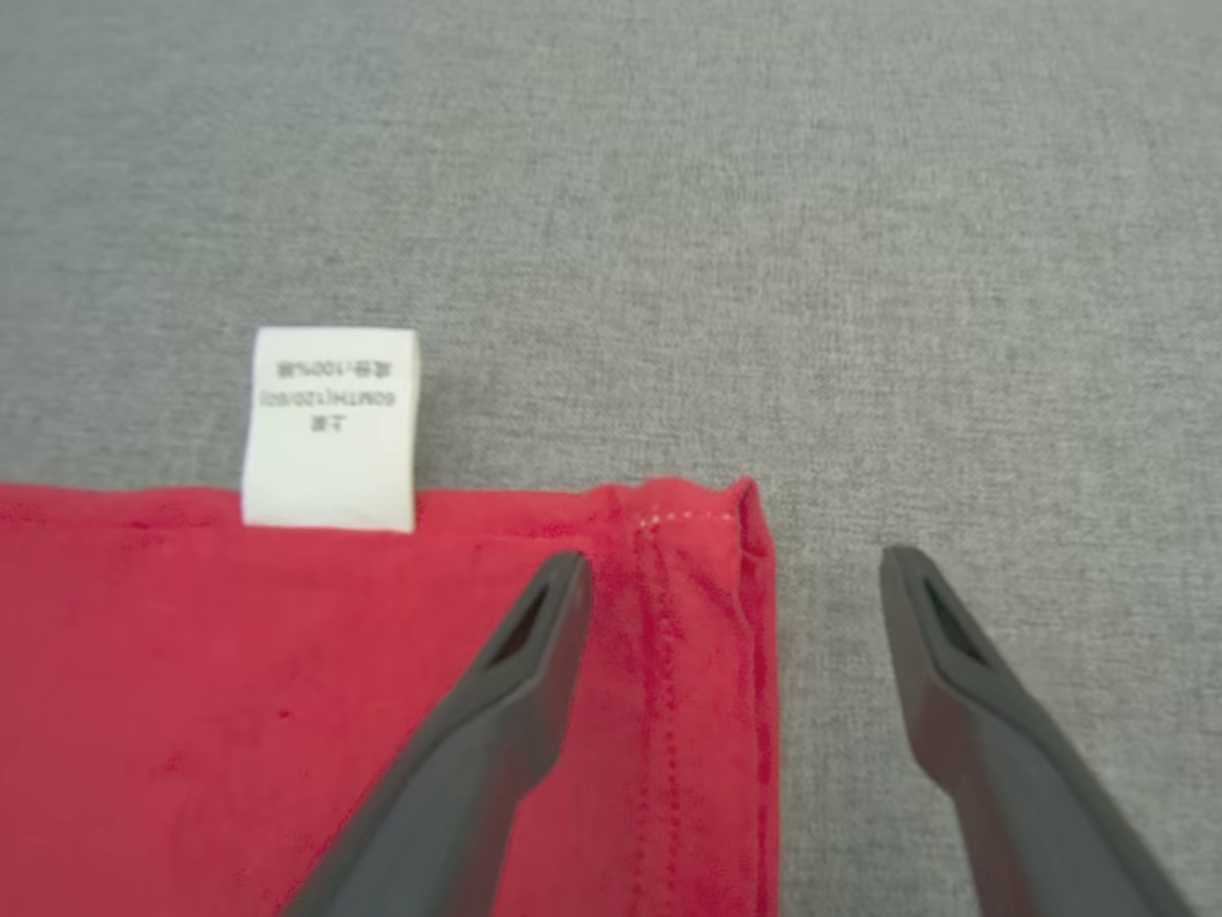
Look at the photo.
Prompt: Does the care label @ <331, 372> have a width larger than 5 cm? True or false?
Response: False.

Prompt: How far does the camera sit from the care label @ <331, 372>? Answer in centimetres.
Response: Approximately 11.3 cm.

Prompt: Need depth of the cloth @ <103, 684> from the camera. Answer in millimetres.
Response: Approximately 110 mm.

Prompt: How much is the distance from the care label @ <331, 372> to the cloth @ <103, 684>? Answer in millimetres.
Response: Approximately 60 mm.

